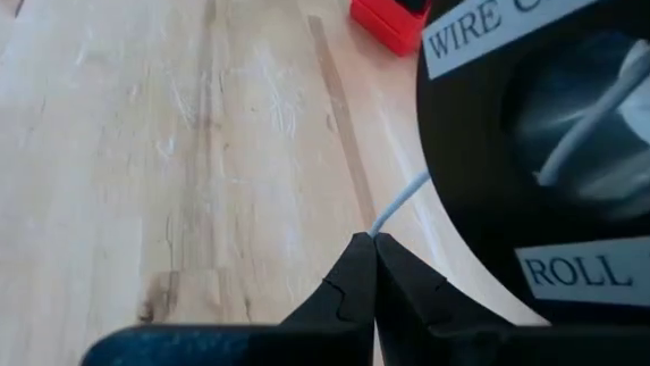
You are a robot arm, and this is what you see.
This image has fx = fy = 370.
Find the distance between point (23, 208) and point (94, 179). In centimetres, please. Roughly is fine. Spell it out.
Three centimetres.
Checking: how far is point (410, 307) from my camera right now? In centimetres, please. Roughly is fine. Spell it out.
Seven centimetres.
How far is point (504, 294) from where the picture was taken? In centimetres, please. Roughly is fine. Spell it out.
Twenty-four centimetres.
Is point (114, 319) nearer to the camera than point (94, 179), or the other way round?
Point (114, 319).
